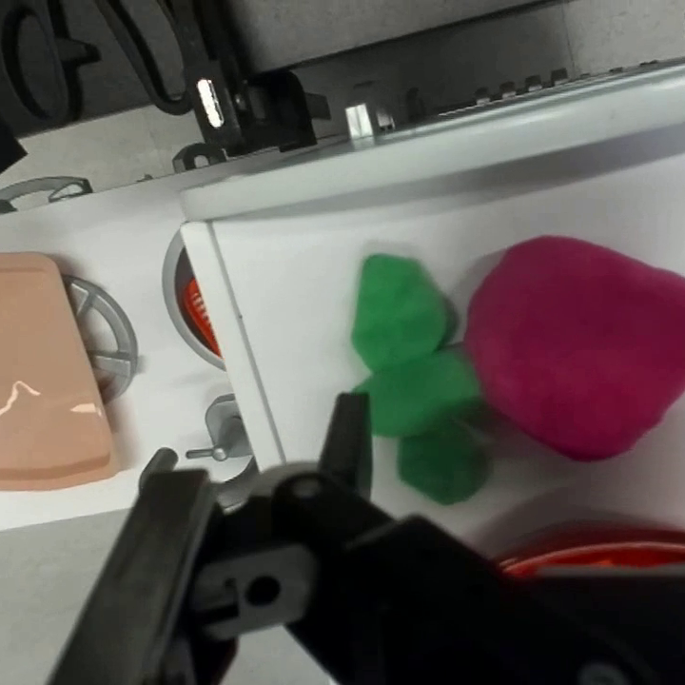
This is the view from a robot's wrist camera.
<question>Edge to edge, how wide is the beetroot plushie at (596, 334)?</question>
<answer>Measured across, the beetroot plushie at (596, 334) comes to 58 millimeters.</answer>
